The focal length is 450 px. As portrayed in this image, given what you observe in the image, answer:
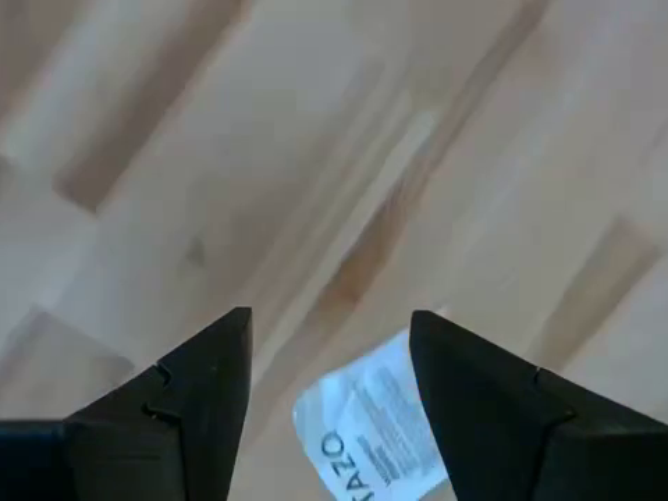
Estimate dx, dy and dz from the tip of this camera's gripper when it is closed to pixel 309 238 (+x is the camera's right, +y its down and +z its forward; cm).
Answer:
(-1.2, -2.5, 7.3)

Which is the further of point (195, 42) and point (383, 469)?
point (383, 469)

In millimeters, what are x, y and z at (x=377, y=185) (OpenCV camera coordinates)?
(18, -27, 189)

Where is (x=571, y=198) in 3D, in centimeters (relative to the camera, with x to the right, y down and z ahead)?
(10.8, -2.4, 21.4)

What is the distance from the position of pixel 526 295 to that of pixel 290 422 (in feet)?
0.395

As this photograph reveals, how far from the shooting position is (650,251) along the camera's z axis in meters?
0.228

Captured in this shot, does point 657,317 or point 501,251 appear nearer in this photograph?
point 501,251

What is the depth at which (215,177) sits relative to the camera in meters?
0.171

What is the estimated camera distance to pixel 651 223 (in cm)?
22.7

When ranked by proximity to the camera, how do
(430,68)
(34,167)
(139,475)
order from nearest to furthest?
1. (139,475)
2. (34,167)
3. (430,68)

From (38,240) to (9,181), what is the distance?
0.075 ft

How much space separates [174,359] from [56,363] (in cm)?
11.8

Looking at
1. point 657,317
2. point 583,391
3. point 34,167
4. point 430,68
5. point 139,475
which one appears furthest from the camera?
point 657,317

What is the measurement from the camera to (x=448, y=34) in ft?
0.627

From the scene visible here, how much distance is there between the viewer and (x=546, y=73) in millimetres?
205

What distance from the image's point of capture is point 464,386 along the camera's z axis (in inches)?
3.23

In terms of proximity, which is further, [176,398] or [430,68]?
[430,68]

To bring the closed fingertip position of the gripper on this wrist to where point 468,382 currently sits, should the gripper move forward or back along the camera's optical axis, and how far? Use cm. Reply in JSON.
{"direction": "back", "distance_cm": 2.9}

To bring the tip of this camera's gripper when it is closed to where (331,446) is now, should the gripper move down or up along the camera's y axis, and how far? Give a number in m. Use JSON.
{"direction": "down", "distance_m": 0.064}

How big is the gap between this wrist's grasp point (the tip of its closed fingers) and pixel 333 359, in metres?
0.084

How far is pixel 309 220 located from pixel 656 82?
0.579ft

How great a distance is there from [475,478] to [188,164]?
139 mm

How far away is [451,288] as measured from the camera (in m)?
0.202

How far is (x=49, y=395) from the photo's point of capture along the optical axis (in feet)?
0.529

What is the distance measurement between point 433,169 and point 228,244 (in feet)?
0.299

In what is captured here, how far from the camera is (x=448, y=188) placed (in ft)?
0.647

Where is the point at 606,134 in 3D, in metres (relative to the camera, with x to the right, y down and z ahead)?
(0.124, -0.053, 0.216)
